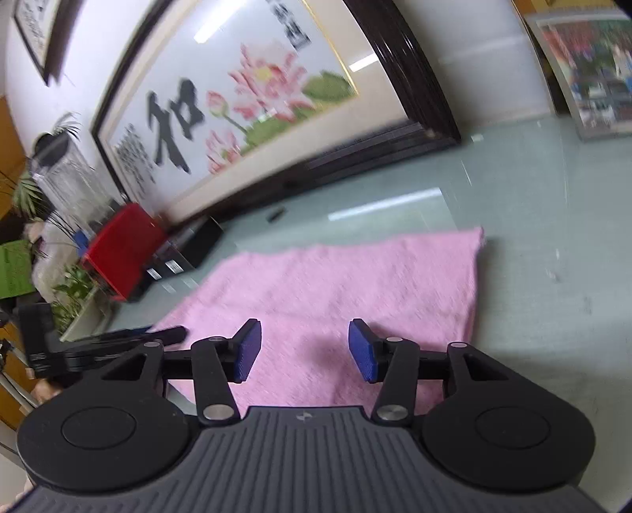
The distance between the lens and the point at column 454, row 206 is 22.0 centimetres.
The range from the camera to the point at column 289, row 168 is 40.5 centimetres.
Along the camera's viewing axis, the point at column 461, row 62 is 26.1 centimetres out.
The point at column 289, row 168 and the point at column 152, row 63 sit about 36.3 centimetres from each other.
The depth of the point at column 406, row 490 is 3.4 centimetres.
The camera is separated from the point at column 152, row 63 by 41.0 centimetres.
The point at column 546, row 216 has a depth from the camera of 15.1 centimetres.
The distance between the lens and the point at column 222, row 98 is 39.6 centimetres.
